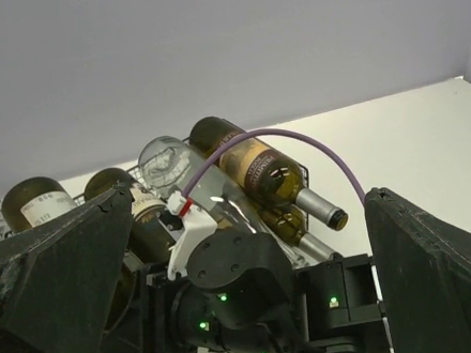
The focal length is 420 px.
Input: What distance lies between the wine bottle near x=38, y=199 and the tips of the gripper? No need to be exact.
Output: approximately 17 inches
